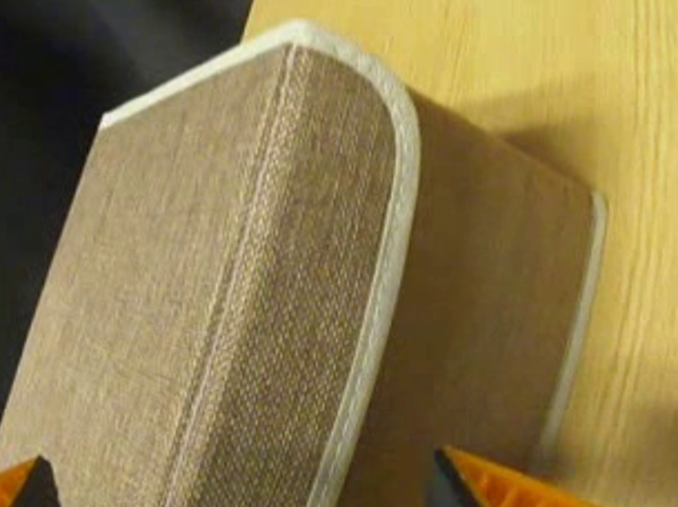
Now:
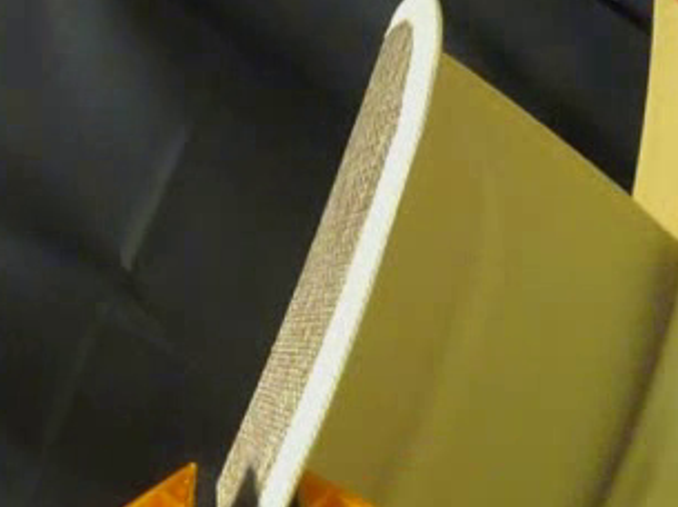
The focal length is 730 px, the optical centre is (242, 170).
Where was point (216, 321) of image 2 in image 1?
out of view
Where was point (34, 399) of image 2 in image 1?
out of view
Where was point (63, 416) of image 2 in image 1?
out of view
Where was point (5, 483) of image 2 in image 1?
out of view
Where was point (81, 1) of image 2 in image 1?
out of view
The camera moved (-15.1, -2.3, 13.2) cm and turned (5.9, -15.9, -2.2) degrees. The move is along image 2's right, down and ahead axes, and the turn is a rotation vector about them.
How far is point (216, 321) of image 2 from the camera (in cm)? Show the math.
Same point in image 1: out of view, so can't triangulate
Estimated depth ≈ 73.7 cm
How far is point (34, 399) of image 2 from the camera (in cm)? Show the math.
Same point in image 1: out of view, so can't triangulate
Estimated depth ≈ 67.6 cm
